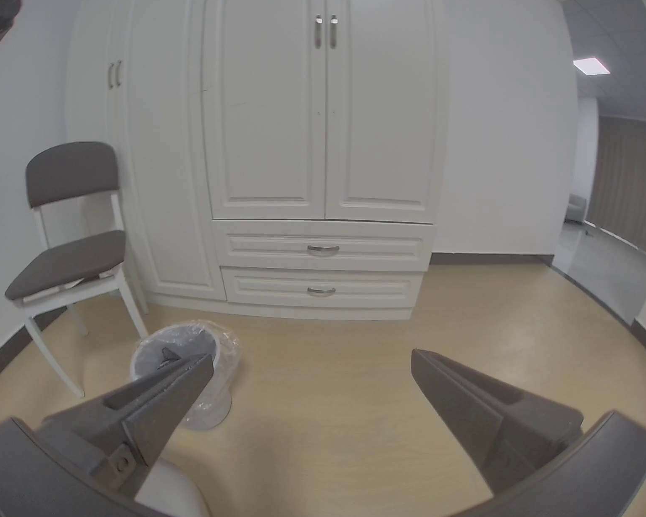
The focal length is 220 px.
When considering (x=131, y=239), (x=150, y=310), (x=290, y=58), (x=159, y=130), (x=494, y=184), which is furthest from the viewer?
(x=494, y=184)

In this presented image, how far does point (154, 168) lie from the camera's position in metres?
0.62

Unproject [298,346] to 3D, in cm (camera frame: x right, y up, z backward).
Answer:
(-8.9, -33.2, -79.2)

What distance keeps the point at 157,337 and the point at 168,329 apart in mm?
37

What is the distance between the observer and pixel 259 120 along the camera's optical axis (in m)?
0.57

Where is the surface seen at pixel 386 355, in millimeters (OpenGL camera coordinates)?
(239, -359, -760)

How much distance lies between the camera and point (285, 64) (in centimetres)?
49.7

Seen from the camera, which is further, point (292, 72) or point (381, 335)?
point (381, 335)

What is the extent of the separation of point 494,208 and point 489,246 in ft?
0.93

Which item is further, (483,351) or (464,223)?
(464,223)

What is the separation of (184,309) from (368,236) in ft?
2.92

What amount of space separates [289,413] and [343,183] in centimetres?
71.5

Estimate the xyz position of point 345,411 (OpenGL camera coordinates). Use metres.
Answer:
(0.072, -0.448, -0.565)

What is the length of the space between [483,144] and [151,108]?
1650 millimetres

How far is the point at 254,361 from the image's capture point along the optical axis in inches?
27.95

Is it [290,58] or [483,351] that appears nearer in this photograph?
[290,58]

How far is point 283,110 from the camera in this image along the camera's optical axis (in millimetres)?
562

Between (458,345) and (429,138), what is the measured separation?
0.79 meters

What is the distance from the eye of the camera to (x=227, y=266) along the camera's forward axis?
2.609 feet

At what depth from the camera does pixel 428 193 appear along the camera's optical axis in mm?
680

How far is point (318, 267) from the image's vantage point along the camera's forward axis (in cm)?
78.2

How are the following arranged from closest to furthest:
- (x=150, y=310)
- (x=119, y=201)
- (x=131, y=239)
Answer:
(x=119, y=201) → (x=131, y=239) → (x=150, y=310)

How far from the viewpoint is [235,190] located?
0.67 meters
